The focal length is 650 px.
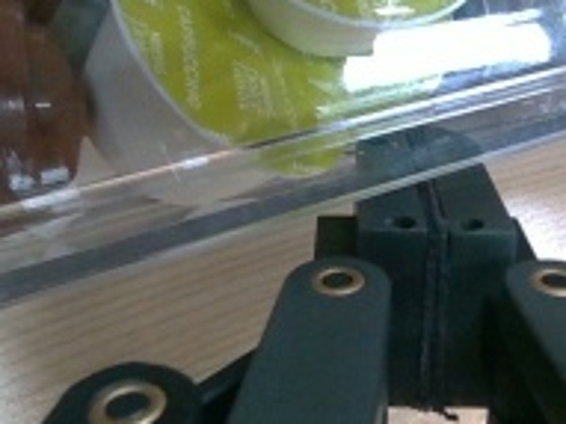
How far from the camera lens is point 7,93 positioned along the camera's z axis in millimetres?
101

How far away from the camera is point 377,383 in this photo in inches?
2.43

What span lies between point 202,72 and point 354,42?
26 millimetres

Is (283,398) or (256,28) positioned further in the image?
(256,28)

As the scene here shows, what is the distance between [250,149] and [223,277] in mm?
75

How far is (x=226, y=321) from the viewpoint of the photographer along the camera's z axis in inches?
6.71

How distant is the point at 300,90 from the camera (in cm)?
11.2

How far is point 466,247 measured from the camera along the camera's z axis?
85mm

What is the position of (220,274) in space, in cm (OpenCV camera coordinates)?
(-1.6, 1.6, 17.6)

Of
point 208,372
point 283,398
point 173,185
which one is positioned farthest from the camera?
point 208,372

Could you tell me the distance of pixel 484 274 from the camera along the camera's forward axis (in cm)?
8.6

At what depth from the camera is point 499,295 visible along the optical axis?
77 millimetres

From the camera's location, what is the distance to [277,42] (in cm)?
11.4

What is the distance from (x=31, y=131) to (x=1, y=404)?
8.1cm

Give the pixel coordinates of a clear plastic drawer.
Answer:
(185, 200)

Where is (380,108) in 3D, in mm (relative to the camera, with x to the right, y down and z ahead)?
(16, -16, 100)

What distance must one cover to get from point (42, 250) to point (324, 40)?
5.6 cm

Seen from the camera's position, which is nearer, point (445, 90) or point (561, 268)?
point (561, 268)
